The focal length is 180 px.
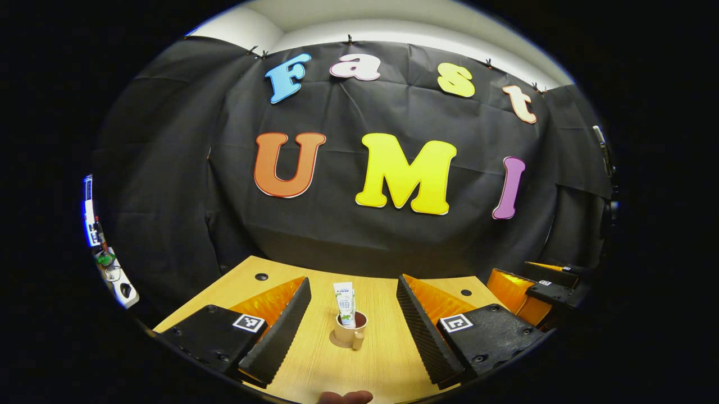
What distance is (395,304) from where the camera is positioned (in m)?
0.553

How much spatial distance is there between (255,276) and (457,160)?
36.61 inches

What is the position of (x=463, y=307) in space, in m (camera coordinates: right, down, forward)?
(0.067, 0.074, 0.084)

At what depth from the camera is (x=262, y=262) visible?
68.5cm

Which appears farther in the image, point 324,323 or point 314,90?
point 314,90

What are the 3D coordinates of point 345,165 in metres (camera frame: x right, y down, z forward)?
(-0.049, -0.170, 0.649)

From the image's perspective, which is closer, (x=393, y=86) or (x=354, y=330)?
(x=354, y=330)

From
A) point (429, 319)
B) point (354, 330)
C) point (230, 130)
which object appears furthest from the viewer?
point (230, 130)

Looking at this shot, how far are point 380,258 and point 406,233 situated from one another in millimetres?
159

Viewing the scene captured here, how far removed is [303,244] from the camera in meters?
0.684

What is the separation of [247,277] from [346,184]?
56.3 centimetres

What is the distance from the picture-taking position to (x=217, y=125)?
561mm

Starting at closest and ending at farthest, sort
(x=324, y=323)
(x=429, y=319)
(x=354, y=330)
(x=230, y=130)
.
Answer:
1. (x=429, y=319)
2. (x=354, y=330)
3. (x=324, y=323)
4. (x=230, y=130)

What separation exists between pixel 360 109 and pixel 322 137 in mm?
197

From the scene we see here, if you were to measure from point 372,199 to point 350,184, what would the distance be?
0.337 ft

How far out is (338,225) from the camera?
0.671m

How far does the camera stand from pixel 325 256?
0.700m

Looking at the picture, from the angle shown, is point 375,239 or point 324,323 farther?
point 375,239

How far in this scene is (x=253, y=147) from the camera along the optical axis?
631mm

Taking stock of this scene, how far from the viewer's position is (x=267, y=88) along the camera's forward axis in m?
0.578

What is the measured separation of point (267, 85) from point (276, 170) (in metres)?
0.495

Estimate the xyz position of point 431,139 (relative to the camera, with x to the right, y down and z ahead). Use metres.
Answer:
(0.275, -0.287, 0.598)

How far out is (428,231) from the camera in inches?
26.01
